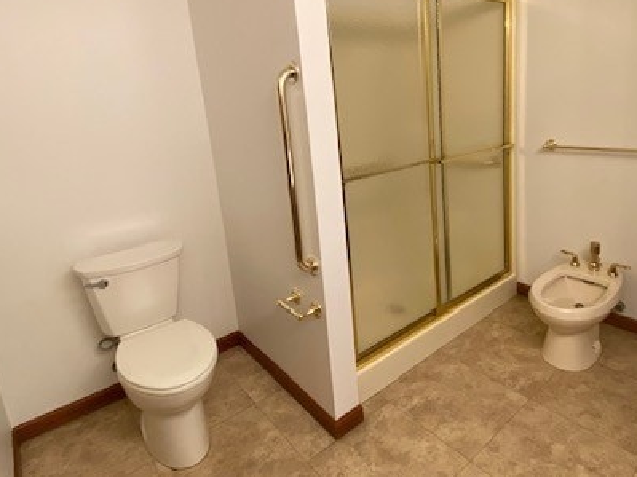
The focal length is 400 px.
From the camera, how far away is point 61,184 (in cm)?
186

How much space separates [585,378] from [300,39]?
6.28ft

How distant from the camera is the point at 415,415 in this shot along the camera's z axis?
1.79m

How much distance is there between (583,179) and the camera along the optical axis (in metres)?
1.97

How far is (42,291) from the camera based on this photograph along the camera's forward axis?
193 centimetres

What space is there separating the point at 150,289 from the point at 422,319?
131 centimetres

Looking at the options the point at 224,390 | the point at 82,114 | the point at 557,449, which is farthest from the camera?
the point at 224,390

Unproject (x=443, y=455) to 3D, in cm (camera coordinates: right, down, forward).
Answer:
(49, 81, 160)

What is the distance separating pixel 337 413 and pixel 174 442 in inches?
24.4

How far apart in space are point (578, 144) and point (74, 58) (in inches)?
95.8

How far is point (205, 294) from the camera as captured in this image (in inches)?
90.9

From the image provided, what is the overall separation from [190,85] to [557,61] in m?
1.91

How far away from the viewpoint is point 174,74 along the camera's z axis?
6.39 ft

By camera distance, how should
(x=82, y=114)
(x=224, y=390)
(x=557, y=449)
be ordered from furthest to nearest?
(x=224, y=390) > (x=82, y=114) > (x=557, y=449)

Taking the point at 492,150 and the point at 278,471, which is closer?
the point at 278,471

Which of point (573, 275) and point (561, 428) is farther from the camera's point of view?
point (573, 275)

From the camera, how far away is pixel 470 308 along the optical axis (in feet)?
7.40

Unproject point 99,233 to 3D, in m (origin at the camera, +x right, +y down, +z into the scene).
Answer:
(-0.96, -0.05, 1.98)

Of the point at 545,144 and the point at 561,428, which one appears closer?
the point at 561,428

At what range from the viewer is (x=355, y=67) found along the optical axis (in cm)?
161

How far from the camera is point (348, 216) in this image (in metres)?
1.76

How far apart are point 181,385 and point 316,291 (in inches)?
21.7

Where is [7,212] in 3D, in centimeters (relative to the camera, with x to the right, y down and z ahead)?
(-122, -13, 180)
